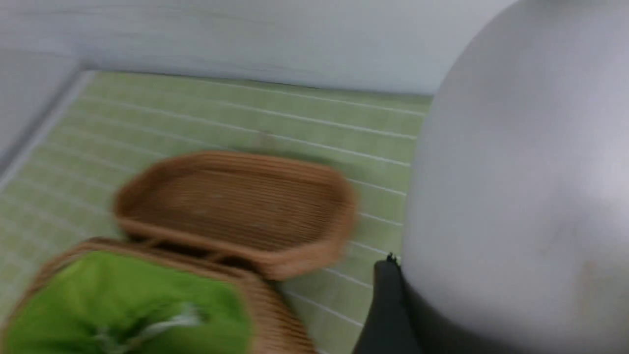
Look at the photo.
Behind the point at (357, 218), at a greater camera distance, sits the point at (31, 126), by 32.9 centimetres.
From the viewpoint of this photo, the point at (186, 174) is 58.8 centimetres away.
From the camera's viewpoint, the farther of the point at (20, 167) and the point at (316, 208) is the point at (20, 167).
How much farther the point at (26, 32) is than the point at (102, 160) from the camera: 14.4 centimetres.
